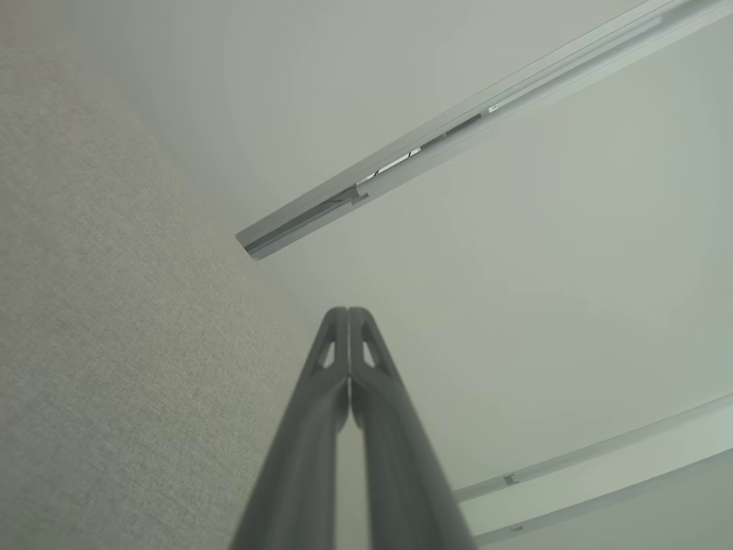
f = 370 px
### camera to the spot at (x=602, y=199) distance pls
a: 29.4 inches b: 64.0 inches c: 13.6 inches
a

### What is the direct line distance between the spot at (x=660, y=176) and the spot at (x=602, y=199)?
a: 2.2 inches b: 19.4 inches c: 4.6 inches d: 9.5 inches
c

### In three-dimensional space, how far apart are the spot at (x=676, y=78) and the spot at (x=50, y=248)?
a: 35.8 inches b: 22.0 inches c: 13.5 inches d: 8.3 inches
a

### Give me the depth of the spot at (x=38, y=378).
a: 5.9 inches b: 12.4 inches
a

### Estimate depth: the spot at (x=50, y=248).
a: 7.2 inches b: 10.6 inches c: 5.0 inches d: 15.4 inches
a

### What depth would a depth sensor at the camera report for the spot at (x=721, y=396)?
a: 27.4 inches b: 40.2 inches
b

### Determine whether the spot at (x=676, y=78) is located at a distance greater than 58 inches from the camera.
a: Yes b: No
b

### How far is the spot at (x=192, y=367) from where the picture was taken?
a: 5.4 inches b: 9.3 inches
b

